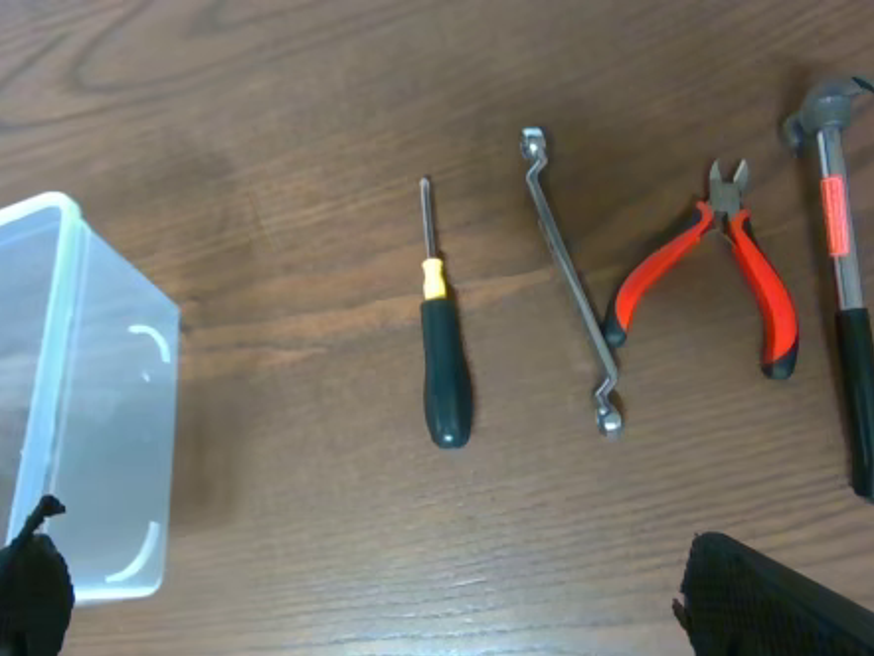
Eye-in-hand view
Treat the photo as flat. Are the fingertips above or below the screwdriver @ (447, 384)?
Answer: below
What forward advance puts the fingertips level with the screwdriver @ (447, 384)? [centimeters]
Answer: 21.2 cm
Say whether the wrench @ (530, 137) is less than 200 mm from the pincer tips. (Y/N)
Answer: N
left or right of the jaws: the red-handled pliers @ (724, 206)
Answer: right
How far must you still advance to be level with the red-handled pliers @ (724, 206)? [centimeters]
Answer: 23.4 cm
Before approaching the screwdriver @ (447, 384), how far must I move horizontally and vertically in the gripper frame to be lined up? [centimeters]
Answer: 3.7 cm to the right, 7.6 cm down
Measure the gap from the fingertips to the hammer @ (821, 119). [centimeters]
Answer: 30.1 cm
